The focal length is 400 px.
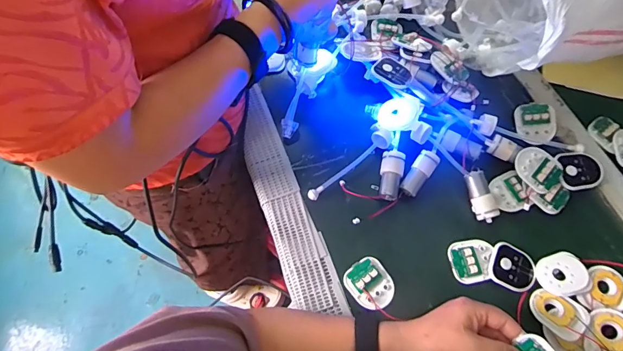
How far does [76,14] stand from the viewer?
229 millimetres

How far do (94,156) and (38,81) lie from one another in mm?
80

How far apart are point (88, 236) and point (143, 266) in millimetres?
205

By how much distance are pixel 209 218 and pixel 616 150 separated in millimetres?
564

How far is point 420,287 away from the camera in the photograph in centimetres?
49.6

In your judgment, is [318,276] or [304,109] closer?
[318,276]

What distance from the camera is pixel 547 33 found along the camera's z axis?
484 mm

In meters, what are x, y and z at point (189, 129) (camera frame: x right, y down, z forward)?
(-0.110, -0.042, 0.356)

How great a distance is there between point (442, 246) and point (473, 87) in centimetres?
23.0

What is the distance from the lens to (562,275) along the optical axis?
461 millimetres

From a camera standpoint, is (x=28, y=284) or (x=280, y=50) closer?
(x=280, y=50)

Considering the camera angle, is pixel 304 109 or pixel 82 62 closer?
pixel 82 62

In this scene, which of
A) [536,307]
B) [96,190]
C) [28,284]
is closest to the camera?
[96,190]

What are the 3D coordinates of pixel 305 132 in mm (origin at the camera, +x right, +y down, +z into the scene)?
(-8, -61, 568)

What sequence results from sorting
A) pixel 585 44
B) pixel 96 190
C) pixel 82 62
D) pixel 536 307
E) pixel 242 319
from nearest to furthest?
pixel 82 62 → pixel 96 190 → pixel 242 319 → pixel 536 307 → pixel 585 44

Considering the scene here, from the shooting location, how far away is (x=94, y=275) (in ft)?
3.952

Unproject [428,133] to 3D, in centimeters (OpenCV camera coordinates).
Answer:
(15.6, -5.5, 52.6)

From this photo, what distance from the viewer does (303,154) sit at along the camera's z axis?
1.801 feet

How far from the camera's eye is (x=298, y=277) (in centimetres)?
48.3

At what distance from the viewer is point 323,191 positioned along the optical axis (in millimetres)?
519

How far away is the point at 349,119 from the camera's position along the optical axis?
57.3cm

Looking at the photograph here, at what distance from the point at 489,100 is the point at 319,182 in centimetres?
27.7

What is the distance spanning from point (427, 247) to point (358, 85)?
25.2 centimetres
